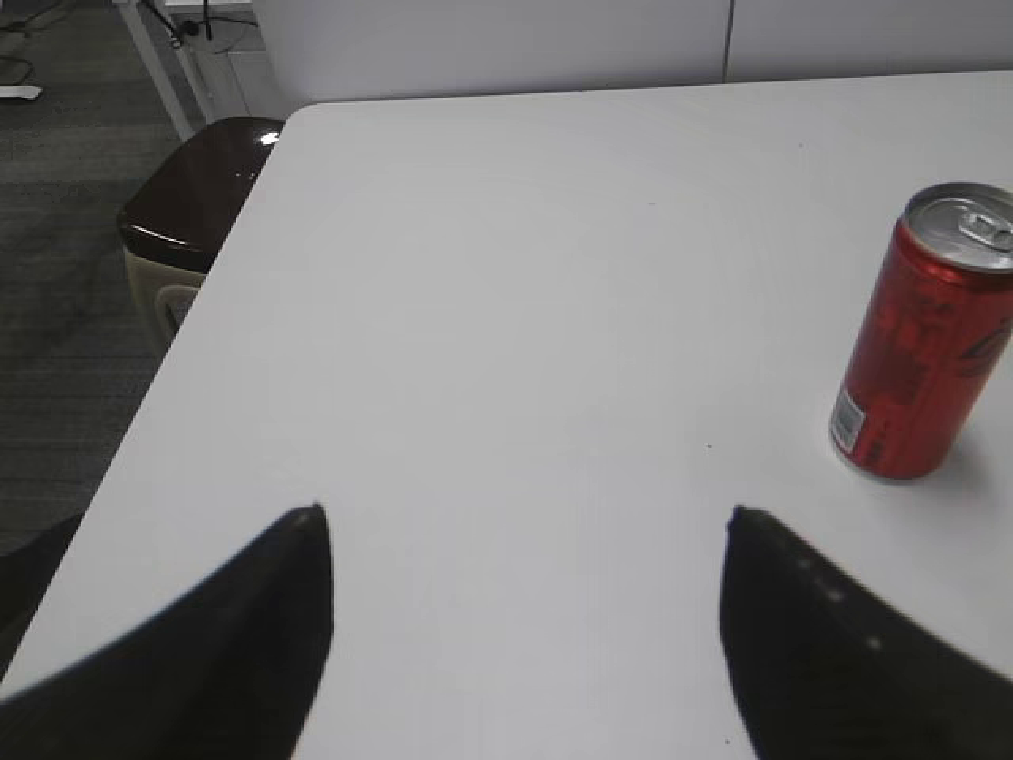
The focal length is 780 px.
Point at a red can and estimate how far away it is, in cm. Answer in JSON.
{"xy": [921, 357], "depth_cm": 32.5}
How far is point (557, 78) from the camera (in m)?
0.658
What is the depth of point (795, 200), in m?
0.539
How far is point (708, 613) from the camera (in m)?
0.343
